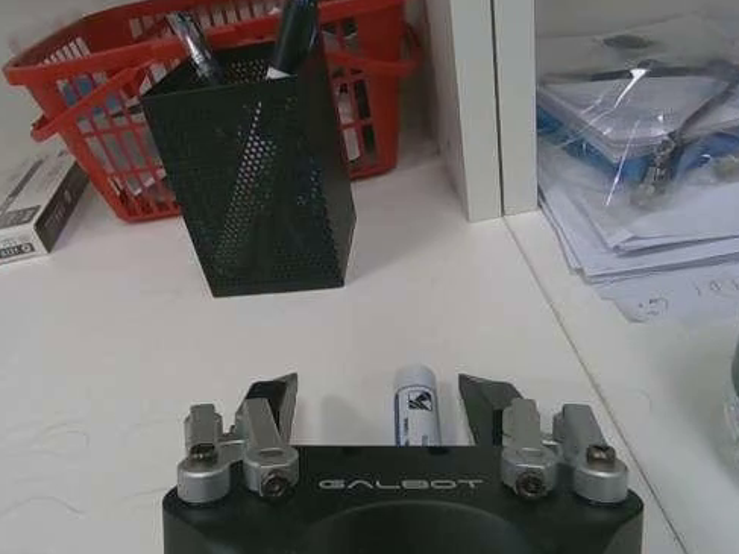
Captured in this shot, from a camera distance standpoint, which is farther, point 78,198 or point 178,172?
point 78,198

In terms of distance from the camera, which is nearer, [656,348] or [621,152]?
[656,348]

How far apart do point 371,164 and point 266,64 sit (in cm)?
10.7

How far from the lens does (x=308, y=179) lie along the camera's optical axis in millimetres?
272

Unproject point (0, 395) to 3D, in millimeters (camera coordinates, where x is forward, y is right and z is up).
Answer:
(280, -177, -57)

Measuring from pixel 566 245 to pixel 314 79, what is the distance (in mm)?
146

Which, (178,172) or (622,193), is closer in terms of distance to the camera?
(178,172)

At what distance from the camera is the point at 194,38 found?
0.977 feet

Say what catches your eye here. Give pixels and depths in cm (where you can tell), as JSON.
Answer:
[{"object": "black mesh pen cup", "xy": [251, 179]}, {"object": "red basket", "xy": [135, 35]}, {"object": "blue cap", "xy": [415, 377], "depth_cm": 22.7}]

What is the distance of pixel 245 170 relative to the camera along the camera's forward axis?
27.1cm

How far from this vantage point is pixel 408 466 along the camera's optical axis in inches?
5.36

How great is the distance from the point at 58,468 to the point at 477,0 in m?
0.27

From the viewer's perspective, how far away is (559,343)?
24.7cm

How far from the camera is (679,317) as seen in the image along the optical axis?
0.25 meters

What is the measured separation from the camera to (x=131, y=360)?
28.5 centimetres

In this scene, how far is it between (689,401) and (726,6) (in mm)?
452

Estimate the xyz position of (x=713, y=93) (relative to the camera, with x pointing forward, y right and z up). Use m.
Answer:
(0.315, 0.182, 0.098)

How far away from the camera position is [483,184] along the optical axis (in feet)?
1.05
